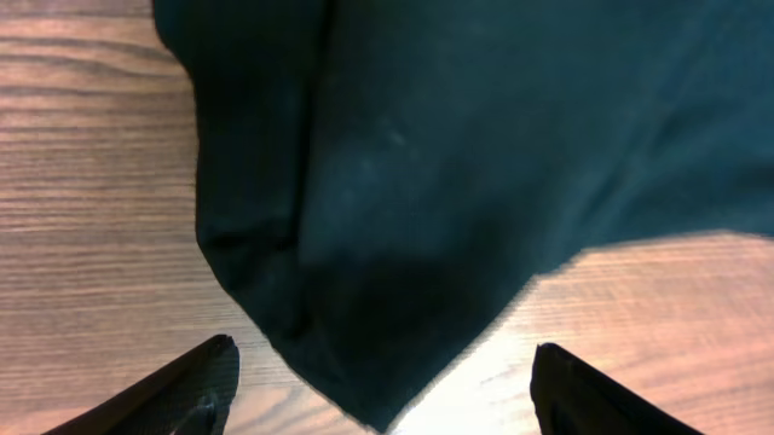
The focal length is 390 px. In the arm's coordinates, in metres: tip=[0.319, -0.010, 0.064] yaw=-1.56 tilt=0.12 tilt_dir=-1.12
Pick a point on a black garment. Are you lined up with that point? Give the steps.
Black garment: at (450, 139)
Spot straight below the gripper: (375, 284)
Offset right in the picture ≈ 0.022 m
Offset up in the picture ≈ 0.045 m
Picture right, in the arm's axes = (cos(yaw), sin(yaw)) = (cos(-1.56), sin(-1.56)) = (0.011, -1.000)
Picture up, in the arm's axes = (-sin(yaw), cos(yaw)) = (1.000, 0.011)
Move = offset right × picture right + offset up × picture up = 0.022 × (0.011, -1.000) + 0.045 × (1.000, 0.011) = (0.045, -0.022) m
Target = tip + move = (0.319, -0.010) + (0.045, -0.022) = (0.364, -0.032) m
Length of the move = √(0.045² + (-0.022)²) = 0.050 m
Lined up (within 0.02 m)? 0.050 ≥ 0.02, so no
